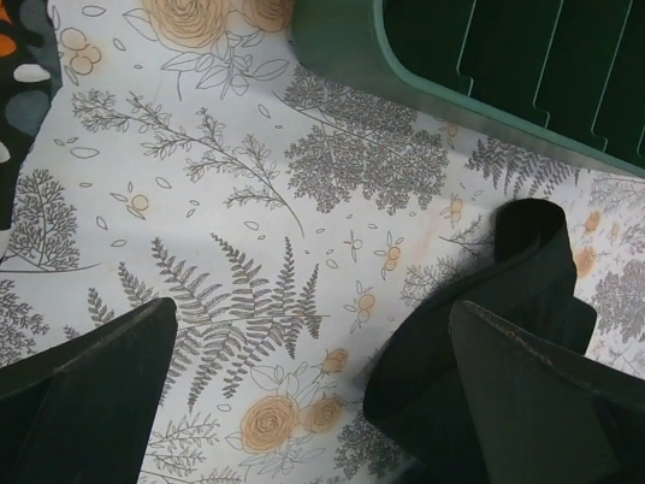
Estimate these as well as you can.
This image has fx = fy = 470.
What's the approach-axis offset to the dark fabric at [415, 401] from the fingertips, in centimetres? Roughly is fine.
4 cm

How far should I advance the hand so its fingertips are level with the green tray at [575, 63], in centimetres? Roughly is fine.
19 cm

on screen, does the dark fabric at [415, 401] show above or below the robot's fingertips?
Below

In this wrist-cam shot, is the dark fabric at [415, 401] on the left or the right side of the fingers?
Right

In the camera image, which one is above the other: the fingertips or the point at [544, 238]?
The point at [544, 238]

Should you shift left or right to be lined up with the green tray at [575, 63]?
Right

